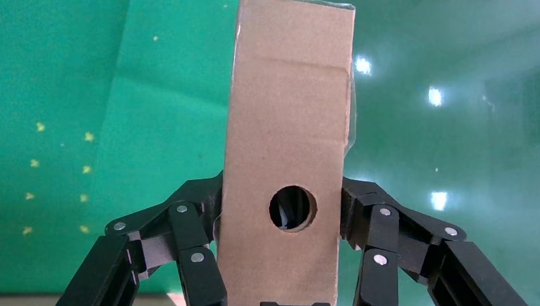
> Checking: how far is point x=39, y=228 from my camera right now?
46.9 centimetres
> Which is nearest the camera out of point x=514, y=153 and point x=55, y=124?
point x=55, y=124
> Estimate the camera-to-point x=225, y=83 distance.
63.7 centimetres
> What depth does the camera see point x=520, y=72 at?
109.6 centimetres
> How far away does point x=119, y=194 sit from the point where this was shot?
52.6 centimetres
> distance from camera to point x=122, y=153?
53.5 centimetres
